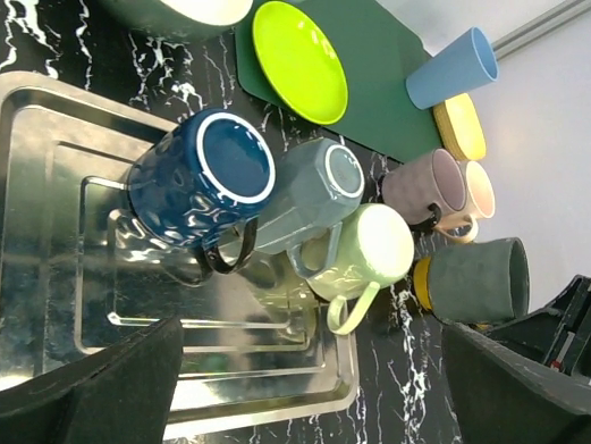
If I tell the robot to shift its gripper rightward in the camera frame, will that help it reach the dark blue mug?
[A] no
[B] yes
[A]
Would tapping the dark blue mug from the left move it closer to the middle of the image?
[A] yes
[B] no
[A]
